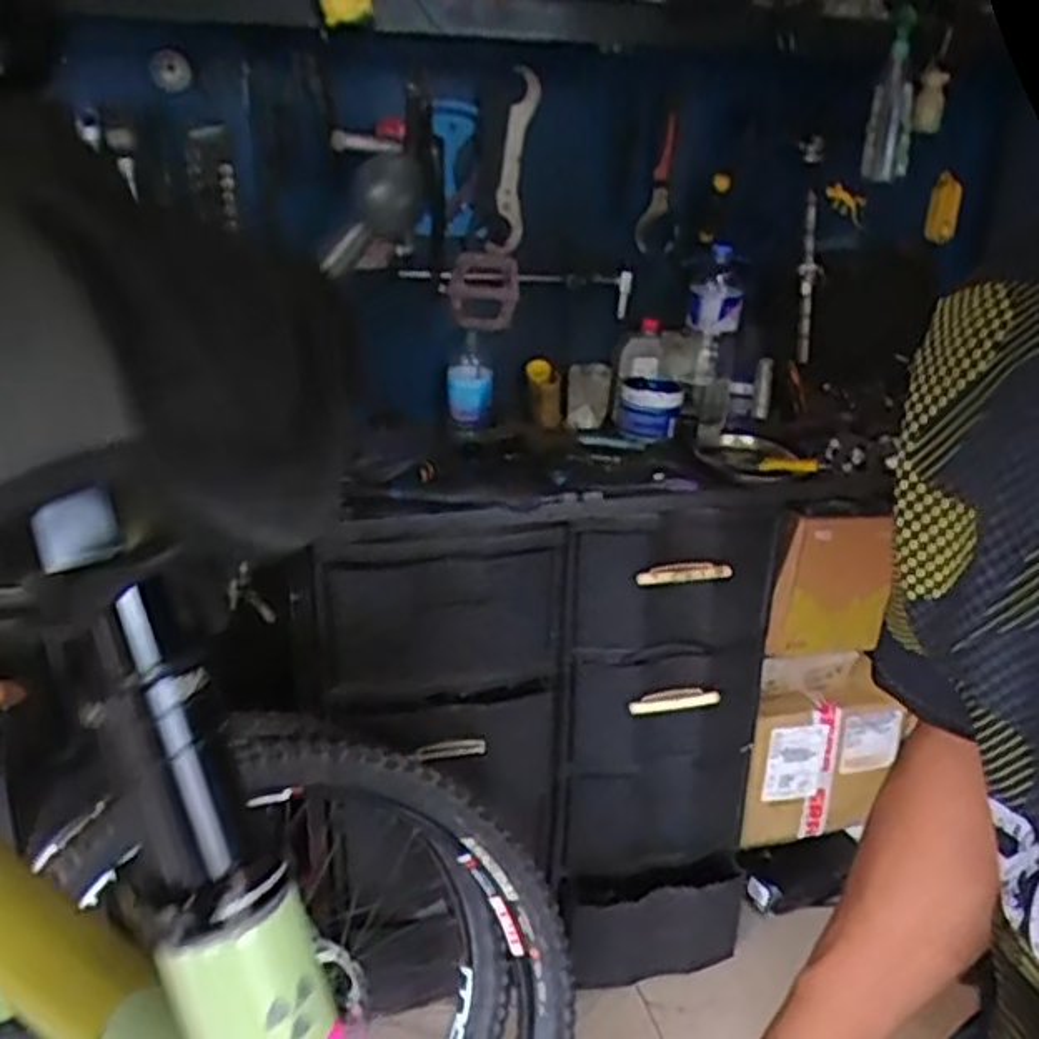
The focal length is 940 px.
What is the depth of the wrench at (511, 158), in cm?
144.9
